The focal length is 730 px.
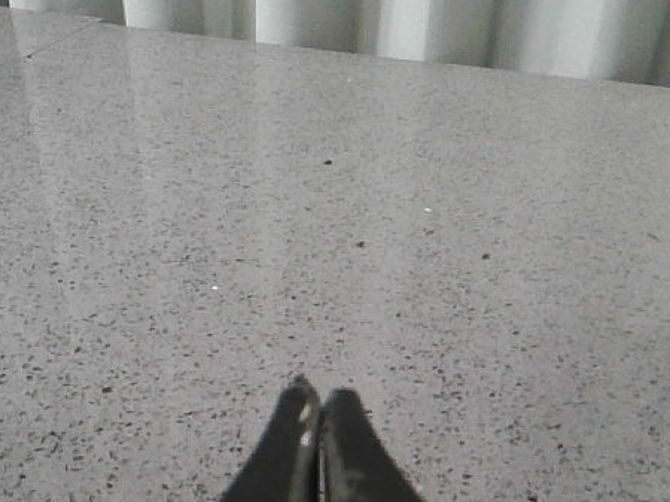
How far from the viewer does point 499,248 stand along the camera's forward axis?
0.36 m

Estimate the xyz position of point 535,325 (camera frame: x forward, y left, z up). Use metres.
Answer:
(0.305, -0.083, -0.031)

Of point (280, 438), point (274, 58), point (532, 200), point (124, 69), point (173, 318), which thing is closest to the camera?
point (280, 438)

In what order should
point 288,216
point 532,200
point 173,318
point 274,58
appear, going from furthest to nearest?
point 274,58 → point 532,200 → point 288,216 → point 173,318

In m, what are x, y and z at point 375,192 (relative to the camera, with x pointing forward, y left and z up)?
(0.398, -0.022, 0.032)

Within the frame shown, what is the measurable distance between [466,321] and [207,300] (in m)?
0.11

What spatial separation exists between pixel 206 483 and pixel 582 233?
0.23 m

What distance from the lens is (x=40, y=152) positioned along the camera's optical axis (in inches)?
16.61

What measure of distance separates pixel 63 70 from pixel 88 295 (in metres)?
0.29

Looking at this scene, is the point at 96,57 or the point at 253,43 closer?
the point at 96,57

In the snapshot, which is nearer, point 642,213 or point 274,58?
point 642,213

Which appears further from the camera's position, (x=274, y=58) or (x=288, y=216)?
(x=274, y=58)

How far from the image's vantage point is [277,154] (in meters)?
0.43

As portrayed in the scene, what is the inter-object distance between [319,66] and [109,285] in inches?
12.69

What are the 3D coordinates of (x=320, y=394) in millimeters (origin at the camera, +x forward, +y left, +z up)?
(264, 5, -52)

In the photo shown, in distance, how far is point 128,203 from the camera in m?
0.38

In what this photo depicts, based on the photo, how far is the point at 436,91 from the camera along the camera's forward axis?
0.54 meters

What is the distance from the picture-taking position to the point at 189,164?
41.8 cm

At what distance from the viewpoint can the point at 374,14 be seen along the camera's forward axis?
0.63 meters

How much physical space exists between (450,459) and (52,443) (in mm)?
130

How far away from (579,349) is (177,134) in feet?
0.90

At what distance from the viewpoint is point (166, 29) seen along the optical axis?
26.33 inches

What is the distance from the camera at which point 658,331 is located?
0.31 metres
